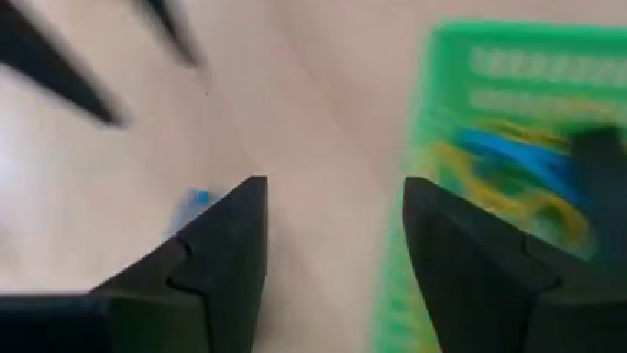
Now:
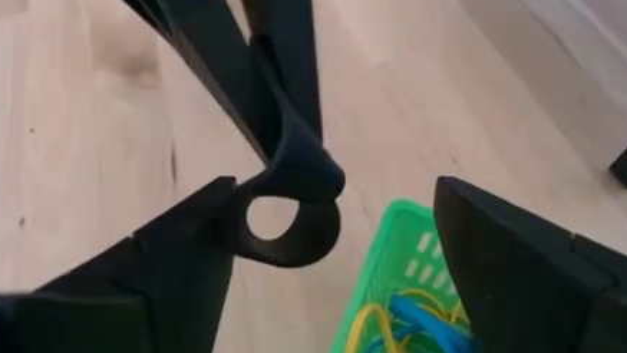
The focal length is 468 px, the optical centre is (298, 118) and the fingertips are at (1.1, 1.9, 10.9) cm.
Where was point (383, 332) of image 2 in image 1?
[459, 171]
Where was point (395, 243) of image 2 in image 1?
[449, 75]
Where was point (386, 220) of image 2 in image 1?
[433, 51]
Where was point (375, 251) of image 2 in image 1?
[424, 87]
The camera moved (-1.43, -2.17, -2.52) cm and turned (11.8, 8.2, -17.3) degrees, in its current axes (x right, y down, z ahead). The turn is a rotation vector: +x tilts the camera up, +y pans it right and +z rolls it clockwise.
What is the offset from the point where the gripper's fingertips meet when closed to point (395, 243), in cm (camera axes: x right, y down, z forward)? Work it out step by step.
Match in image 1: (449, 75)
Lens distortion: small
With the camera's turn undone = (449, 75) rotated by (-11.8, -8.2, 17.3) degrees = (371, 206)
Parallax in y = 206 − 243 = -37 px
Pixels from centre = 206 − 118 = 88 px
Depth = (focal length × move down − pixels from centre × move ahead) / parallax = (468 × (-2.17) − 88 × (-2.52)) / (-37) = (-1015.56 − (-221.76)) / (-37) = -793.8 / (-37) = 21.5 cm
Right of the camera = (x − centre x) × depth / focal length = (395 − 298) × 21.5 / 468 = 4.5 cm
Down from the camera = (y − centre y) × depth / focal length = (243 − 118) × 21.5 / 468 = 5.7 cm
From the fingertips = (right, down, depth) − fingertips = (4.5, 5.7, 21.5) − (1.1, 1.9, 10.9) = (3.4, 3.8, 10.6) cm
Between the fingers? no
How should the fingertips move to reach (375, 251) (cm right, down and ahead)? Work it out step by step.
Match in image 1: (424, 87)
Lens distortion: small
With the camera's turn undone = (424, 87) rotated by (-11.8, -8.2, 17.3) degrees = (345, 211)
Parallax in y = 211 − 251 = -40 px
Pixels from centre = 211 − 118 = 93 px
Depth = (focal length × move down − pixels from centre × move ahead) / parallax = (468 × (-2.17) − 93 × (-2.52)) / (-40) = (-1015.56 − (-234.36)) / (-40) = -781.2 / (-40) = 19.5 cm
Right of the camera = (x − centre x) × depth / focal length = (375 − 298) × 19.5 / 468 = 3.2 cm
Down from the camera = (y − centre y) × depth / focal length = (251 − 118) × 19.5 / 468 = 5.5 cm
From the fingertips = (right, down, depth) − fingertips = (3.2, 5.5, 19.5) − (1.1, 1.9, 10.9) = (2.1, 3.6, 8.6) cm
Between the fingers? no
